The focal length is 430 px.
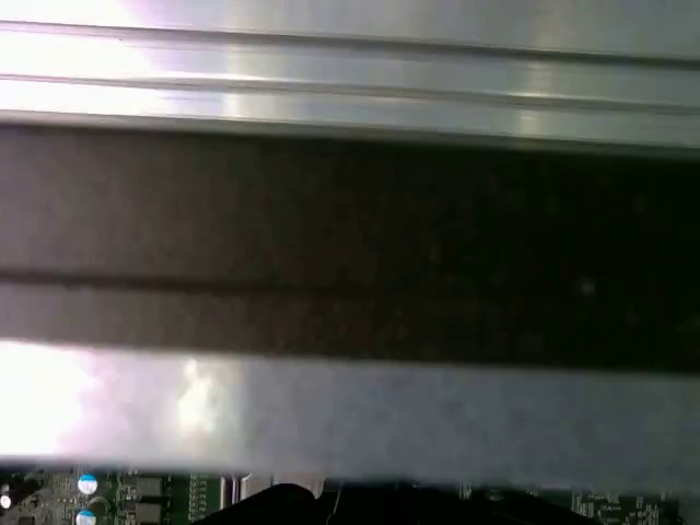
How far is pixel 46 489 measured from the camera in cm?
17.2

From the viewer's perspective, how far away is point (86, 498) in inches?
6.76

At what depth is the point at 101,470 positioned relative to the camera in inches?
6.70

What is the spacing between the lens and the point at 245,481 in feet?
0.551

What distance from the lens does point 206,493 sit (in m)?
0.172

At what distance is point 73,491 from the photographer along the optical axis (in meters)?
0.172
